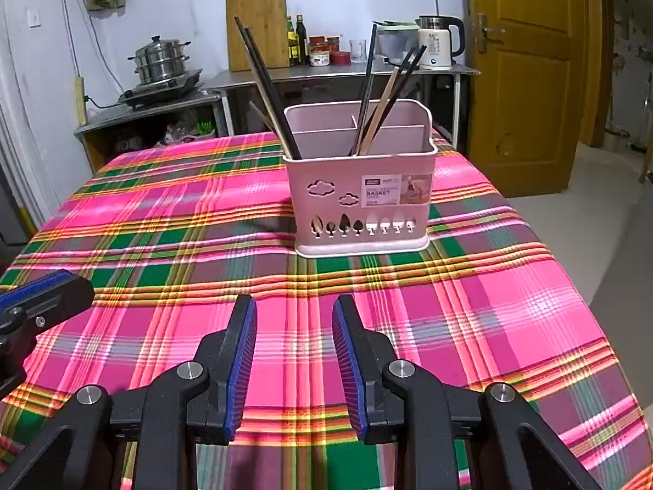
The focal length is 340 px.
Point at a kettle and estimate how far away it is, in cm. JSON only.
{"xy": [435, 34], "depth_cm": 114.5}
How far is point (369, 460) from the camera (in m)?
0.177
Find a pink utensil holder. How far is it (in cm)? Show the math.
Location: (368, 203)
Endpoints: (289, 181), (432, 174)
Size in pixels = √((432 − 289)² + (181 − 174)²) = 143 px
Actual size ≈ 13.9 cm
Depth = focal length × actual size ÷ size in pixels = 340 × 13.9 ÷ 143 = 33.0 cm
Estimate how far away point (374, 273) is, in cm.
32.7
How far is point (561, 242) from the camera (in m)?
1.285
